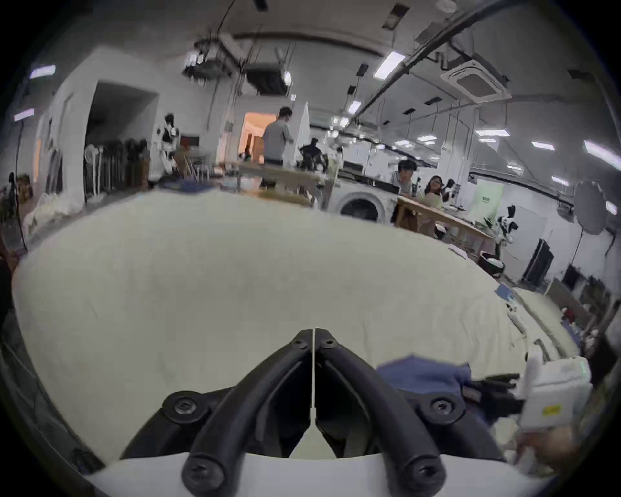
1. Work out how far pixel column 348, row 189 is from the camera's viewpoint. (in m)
approx. 1.435 metres
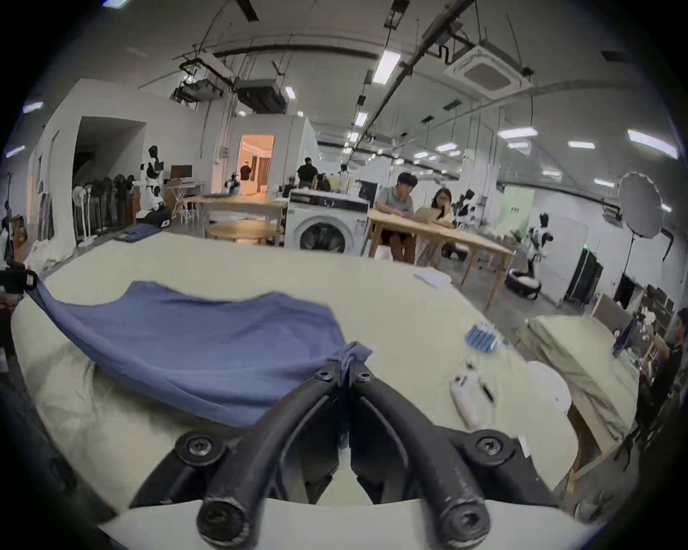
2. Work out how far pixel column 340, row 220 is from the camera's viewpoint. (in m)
approx. 1.440 metres
